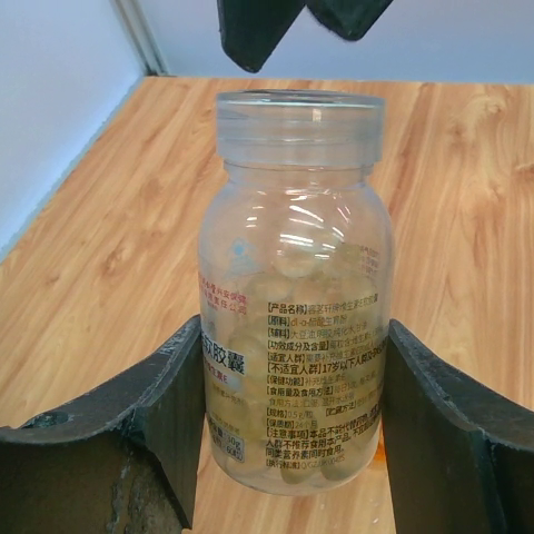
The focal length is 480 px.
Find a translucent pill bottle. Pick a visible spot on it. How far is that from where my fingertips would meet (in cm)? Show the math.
Where the fingertips would meet: pixel (297, 327), depth ≈ 14.9 cm
Translucent pill bottle: pixel (295, 289), depth ≈ 10.2 cm
Forward = object depth − fingertip depth = 10.2 − 14.9 = -4.7 cm
Right of the fingertips ≈ 0.0 cm
Down from the fingertips ≈ -1.4 cm
Straight-line distance = √(forward² + right² + down²) = √((-4.7)² + 0.0² + (-1.4)²) = 4.9 cm
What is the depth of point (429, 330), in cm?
43.3
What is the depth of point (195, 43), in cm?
78.2
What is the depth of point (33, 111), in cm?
63.0
